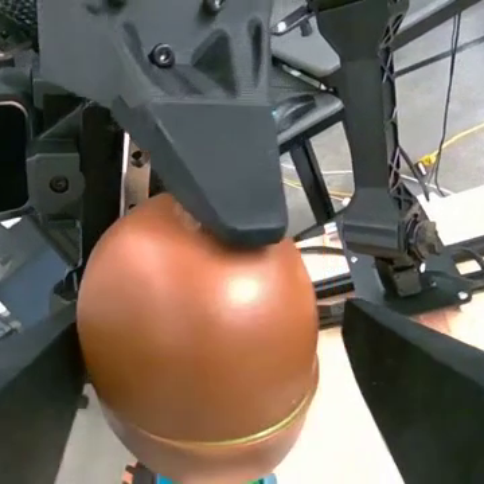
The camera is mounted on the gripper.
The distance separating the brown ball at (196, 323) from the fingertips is 1.3 in.
